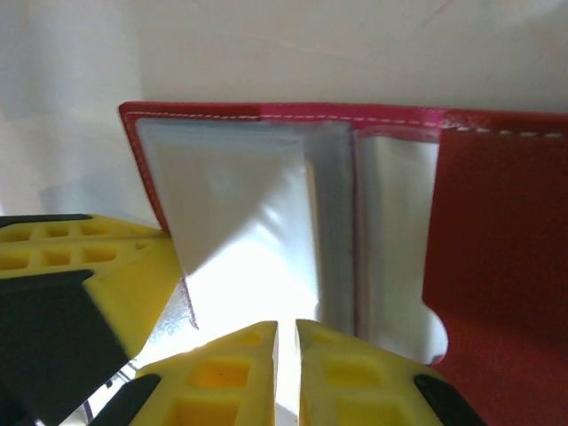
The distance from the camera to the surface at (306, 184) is 8 cm.
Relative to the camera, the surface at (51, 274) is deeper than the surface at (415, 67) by 4 cm.
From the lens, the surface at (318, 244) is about 9 cm away.
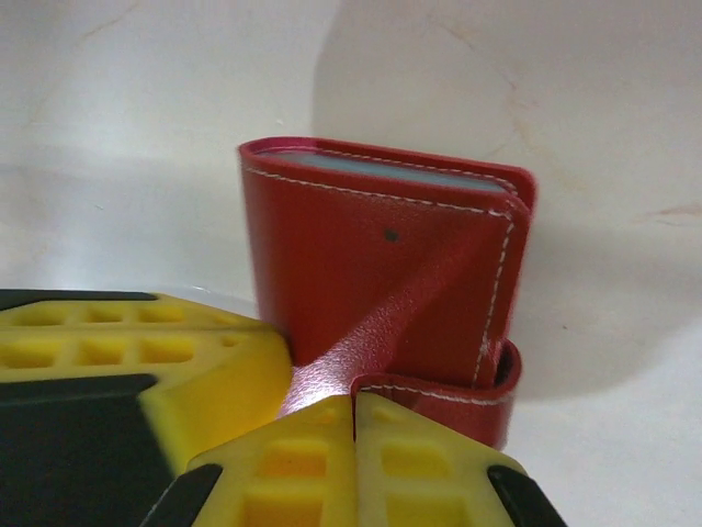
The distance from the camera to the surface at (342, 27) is 11 cm.
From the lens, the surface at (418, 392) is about 9 cm away.
